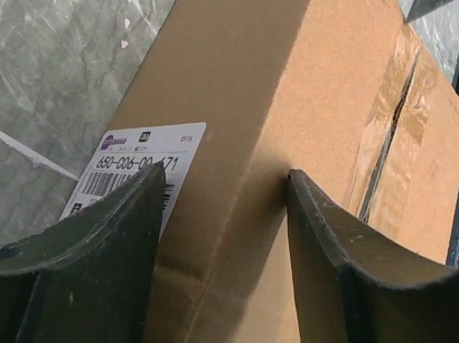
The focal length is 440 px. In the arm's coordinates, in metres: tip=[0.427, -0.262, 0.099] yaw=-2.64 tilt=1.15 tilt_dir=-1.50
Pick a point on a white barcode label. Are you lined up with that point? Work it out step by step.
White barcode label: at (124, 151)
Where the gripper would land if lowered straight down: (224, 177)
Gap right in the picture ~ -0.005 m
Gap up in the picture ~ 0.009 m
Picture right, in the arm's axes = (cos(yaw), sin(yaw)) = (cos(-2.64), sin(-2.64)) = (-0.877, -0.481)
Picture up, in the arm's axes = (-sin(yaw), cos(yaw)) = (0.481, -0.877)
Move = gap right * picture right + gap up * picture up = -0.005 * (-0.877, -0.481) + 0.009 * (0.481, -0.877) = (0.009, -0.005) m
Target = tip + move = (0.427, -0.262) + (0.009, -0.005) = (0.436, -0.267) m
Distance to move = sqrt(0.009**2 + (-0.005)**2) = 0.010 m
Lined up (within 0.02 m)? 0.010 < 0.02, so yes
